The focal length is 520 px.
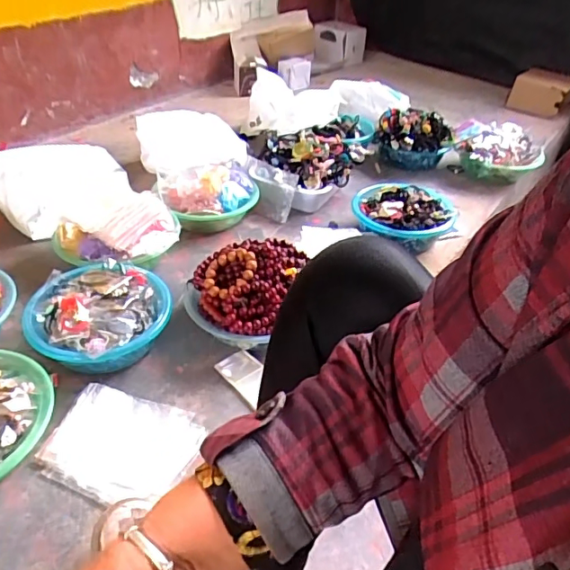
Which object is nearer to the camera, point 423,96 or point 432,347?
point 432,347

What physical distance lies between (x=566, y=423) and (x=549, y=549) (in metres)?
0.050

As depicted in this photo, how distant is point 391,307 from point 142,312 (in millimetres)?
484

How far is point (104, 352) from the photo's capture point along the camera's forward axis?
76.2cm

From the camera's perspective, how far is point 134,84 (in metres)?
1.762

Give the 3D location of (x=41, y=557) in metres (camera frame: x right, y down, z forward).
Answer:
(-0.287, 0.322, 0.609)

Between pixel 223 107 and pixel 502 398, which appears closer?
pixel 502 398

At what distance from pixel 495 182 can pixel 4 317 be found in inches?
48.64

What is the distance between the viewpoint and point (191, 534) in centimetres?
31.5

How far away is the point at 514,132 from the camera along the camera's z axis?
1430mm

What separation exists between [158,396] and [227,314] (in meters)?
0.165

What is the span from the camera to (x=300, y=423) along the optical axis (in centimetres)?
35.6

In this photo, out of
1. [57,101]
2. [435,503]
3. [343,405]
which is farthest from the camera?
[57,101]

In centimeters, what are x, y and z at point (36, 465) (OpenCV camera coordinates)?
(-33.6, 24.3, 69.7)

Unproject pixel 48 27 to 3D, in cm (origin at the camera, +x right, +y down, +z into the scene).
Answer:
(-66.4, -72.2, 144.8)

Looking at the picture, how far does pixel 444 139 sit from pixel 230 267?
2.844ft

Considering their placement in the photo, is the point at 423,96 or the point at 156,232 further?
the point at 423,96

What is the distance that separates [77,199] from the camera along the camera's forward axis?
1068 mm

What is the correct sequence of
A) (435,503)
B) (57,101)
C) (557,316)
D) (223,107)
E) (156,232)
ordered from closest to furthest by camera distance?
1. (557,316)
2. (435,503)
3. (156,232)
4. (57,101)
5. (223,107)

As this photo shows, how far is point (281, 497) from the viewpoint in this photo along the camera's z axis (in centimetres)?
33.3

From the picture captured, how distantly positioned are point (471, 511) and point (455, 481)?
2.1cm

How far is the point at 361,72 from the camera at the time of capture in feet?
7.614

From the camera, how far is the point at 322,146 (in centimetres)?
126.9
